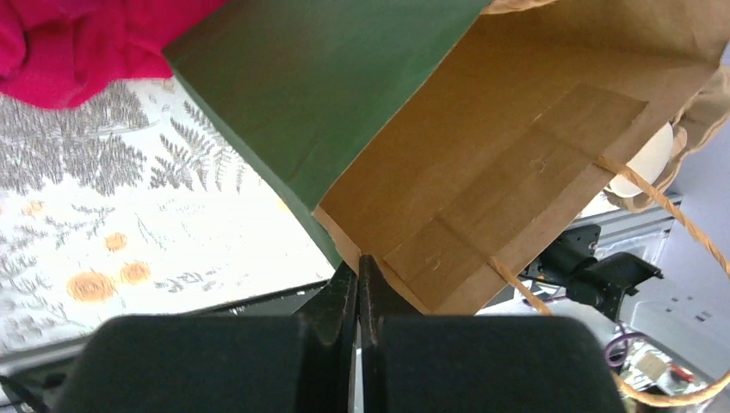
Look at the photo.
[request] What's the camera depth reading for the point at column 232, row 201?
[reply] Its depth is about 385 millimetres.
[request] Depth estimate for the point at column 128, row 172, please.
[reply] The camera is 338 millimetres from the point at column 128, row 172.
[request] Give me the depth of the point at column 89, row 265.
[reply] About 357 millimetres from the camera.
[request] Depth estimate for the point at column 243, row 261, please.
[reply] Roughly 415 millimetres from the viewpoint.
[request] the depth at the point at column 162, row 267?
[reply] Close to 384 millimetres.
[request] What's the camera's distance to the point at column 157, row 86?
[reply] That's 321 millimetres.
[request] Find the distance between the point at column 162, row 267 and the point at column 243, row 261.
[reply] Somewhere around 81 millimetres.
